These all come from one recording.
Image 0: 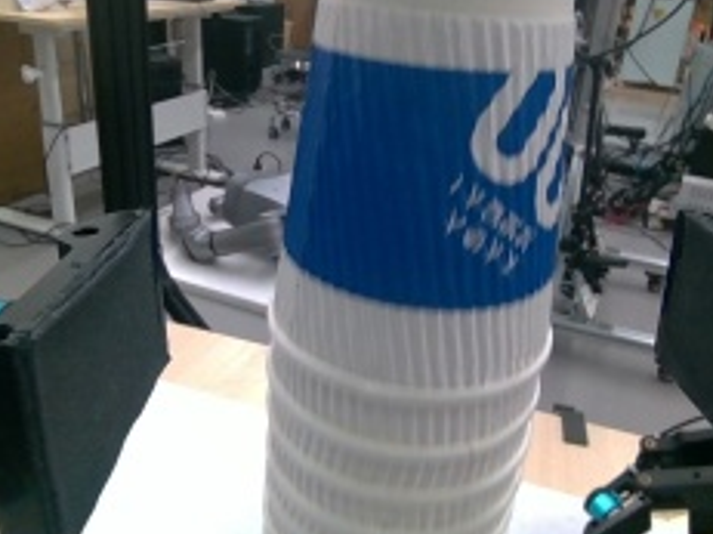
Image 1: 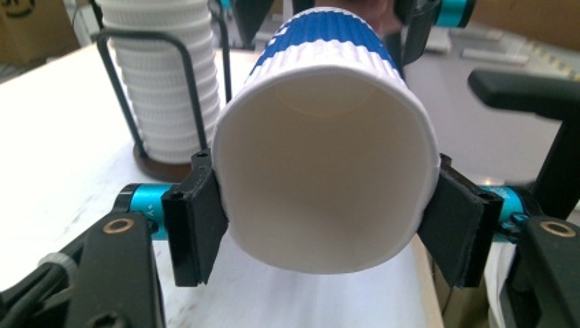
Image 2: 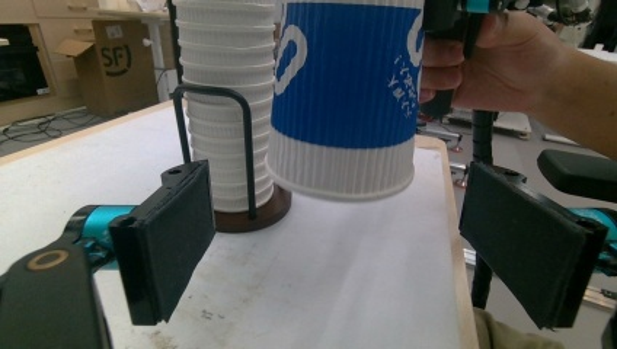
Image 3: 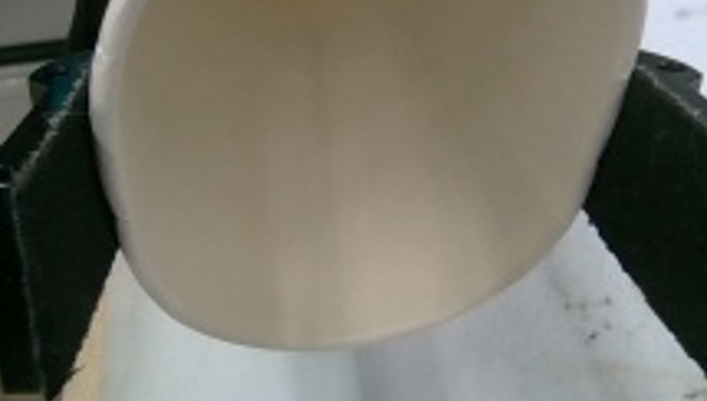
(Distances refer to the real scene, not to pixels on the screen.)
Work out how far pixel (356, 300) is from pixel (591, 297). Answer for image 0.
182.7 centimeters.
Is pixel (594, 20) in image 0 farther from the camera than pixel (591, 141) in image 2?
Yes.
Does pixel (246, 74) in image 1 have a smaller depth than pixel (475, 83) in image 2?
No.
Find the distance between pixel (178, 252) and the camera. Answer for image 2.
7.7 centimeters.
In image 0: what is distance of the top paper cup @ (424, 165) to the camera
13.8 centimeters.
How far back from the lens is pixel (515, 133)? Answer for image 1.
145.0 centimeters.
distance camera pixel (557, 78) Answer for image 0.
14.2 centimeters.
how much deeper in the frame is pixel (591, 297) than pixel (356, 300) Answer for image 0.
170.7 centimeters.
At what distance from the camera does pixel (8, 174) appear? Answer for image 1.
27.2 centimeters.
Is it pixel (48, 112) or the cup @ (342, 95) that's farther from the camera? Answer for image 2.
Pixel (48, 112).
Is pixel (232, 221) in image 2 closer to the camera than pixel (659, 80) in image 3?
No.
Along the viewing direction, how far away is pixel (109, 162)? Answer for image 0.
134.3 centimeters.
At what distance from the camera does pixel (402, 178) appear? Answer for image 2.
13.2 centimeters.
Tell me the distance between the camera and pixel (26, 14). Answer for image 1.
186.3 centimeters.
